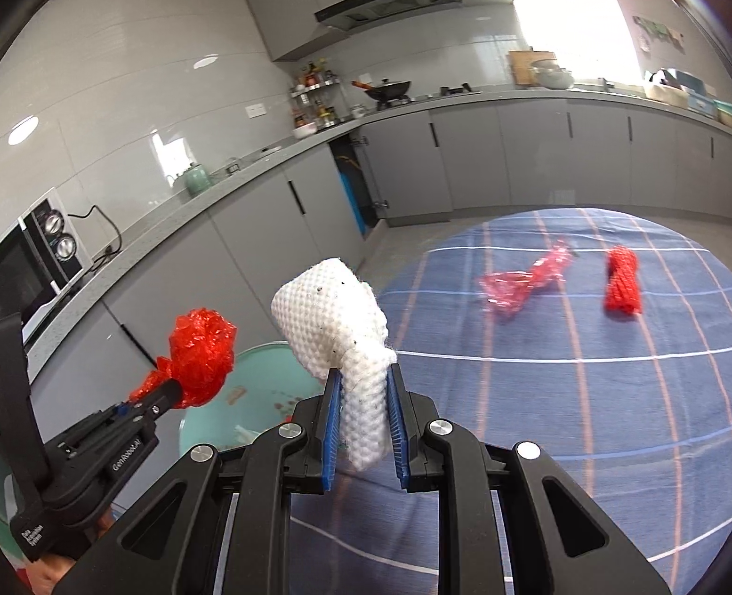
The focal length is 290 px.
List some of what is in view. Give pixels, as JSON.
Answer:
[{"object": "blue checked tablecloth", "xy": [599, 417]}, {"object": "white foam net", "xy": [335, 318]}, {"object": "red mesh sleeve", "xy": [623, 285]}]

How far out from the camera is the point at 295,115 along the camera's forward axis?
1.827 metres

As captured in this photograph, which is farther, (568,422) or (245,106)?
(245,106)

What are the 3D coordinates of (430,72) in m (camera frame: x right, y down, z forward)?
(0.478, -1.624, 1.600)

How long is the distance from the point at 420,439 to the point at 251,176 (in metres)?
0.960

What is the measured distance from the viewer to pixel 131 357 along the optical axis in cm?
51.4

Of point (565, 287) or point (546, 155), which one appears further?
point (546, 155)

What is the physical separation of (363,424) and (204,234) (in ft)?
2.603

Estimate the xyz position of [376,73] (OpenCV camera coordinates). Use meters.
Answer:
(0.092, -1.691, 1.713)

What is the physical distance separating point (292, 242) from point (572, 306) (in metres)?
0.978

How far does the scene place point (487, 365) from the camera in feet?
0.786

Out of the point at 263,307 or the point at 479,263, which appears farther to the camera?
the point at 263,307

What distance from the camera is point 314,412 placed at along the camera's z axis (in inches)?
3.54

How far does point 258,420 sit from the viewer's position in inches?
16.47

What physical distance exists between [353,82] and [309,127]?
1.276ft

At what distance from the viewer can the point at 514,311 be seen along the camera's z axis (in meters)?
0.276

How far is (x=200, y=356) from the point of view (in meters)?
0.182

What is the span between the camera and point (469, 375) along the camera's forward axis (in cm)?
23.8
